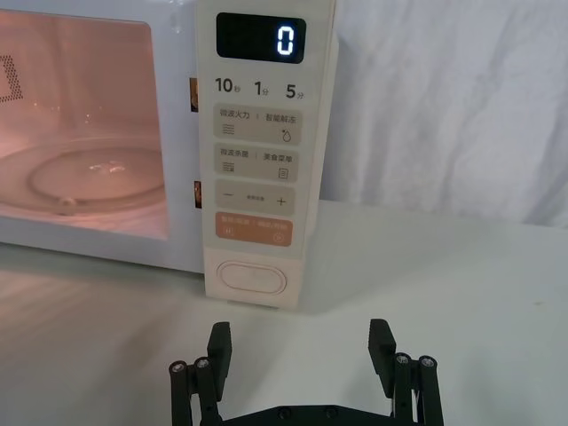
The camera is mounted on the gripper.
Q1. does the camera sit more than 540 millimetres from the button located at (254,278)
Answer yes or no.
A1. No.

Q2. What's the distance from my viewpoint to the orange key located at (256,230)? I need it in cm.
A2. Maybe 26 centimetres.

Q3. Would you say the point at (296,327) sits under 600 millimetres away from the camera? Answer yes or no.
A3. Yes.

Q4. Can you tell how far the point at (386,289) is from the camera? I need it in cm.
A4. It's about 35 centimetres away.

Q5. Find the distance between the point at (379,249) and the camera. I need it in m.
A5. 0.41 metres from the camera.

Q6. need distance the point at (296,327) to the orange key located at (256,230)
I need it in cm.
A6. About 10 centimetres, straight-line.

